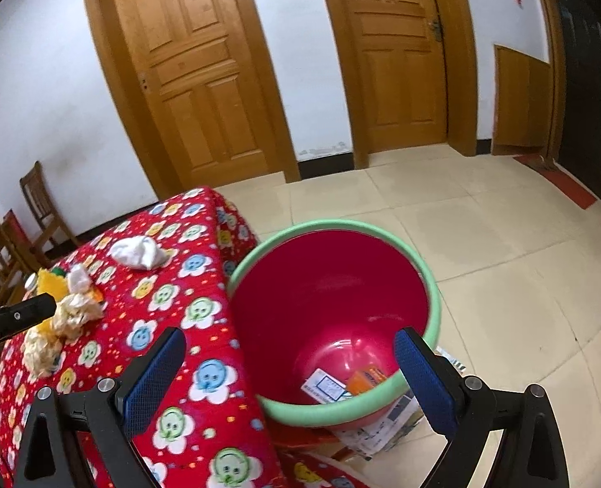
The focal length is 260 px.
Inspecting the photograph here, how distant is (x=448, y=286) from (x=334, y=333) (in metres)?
0.60

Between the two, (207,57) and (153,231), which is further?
(207,57)

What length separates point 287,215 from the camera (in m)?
1.35

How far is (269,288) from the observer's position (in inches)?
14.05

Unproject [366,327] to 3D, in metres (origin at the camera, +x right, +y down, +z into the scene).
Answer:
(0.118, 0.147, 0.430)

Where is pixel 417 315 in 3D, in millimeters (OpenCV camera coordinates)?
(133, 79, 263)

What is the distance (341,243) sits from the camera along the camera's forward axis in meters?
0.34

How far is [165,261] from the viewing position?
295mm

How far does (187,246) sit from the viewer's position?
309 mm

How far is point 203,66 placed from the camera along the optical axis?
1256 mm

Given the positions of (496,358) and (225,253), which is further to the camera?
(496,358)

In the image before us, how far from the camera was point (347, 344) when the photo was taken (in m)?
0.44

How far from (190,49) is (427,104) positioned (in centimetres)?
166.1

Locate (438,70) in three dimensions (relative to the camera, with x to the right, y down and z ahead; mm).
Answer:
(1004, -1268, 1365)

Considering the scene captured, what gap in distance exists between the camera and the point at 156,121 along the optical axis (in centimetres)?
143.0

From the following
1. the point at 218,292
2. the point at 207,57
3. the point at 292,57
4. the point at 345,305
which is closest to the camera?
the point at 218,292

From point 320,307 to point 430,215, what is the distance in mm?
971

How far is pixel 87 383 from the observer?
170 millimetres

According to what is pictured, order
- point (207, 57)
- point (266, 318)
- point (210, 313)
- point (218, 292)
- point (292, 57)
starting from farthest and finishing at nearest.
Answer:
point (207, 57), point (292, 57), point (266, 318), point (218, 292), point (210, 313)

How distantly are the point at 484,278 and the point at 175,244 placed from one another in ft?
3.29

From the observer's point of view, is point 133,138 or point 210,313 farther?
point 133,138

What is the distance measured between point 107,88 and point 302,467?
1875mm

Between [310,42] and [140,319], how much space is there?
1.45m
